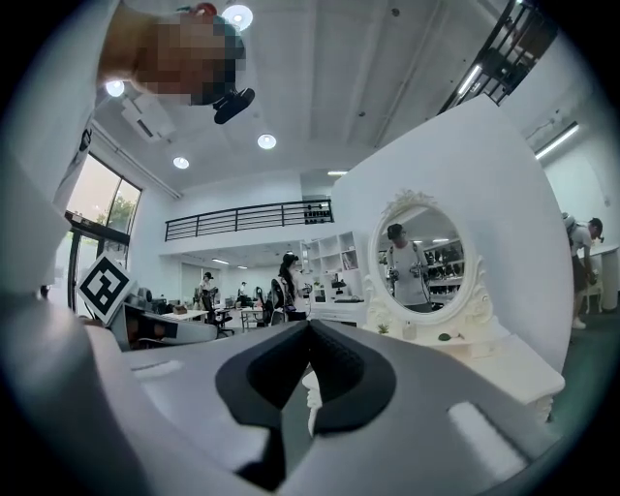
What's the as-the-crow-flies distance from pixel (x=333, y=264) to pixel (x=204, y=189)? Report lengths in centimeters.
525
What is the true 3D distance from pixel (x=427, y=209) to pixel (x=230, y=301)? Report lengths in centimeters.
533
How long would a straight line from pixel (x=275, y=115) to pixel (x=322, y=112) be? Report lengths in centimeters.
131
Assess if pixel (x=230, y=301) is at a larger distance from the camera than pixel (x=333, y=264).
Yes
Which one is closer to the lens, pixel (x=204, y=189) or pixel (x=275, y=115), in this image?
pixel (x=275, y=115)
